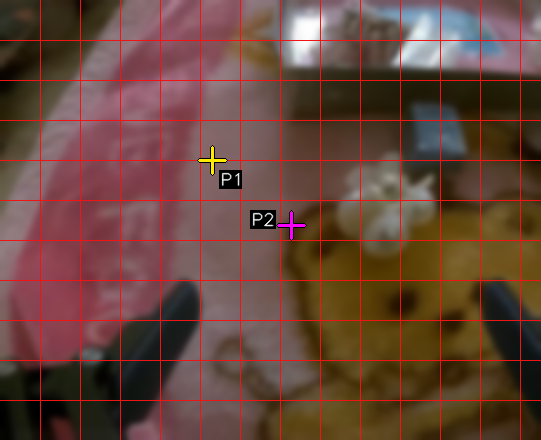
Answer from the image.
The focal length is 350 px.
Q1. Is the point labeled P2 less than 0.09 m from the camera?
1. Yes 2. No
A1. 2

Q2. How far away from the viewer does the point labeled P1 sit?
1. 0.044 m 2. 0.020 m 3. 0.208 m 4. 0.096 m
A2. 3

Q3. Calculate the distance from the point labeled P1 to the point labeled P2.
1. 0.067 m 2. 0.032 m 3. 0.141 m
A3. 1

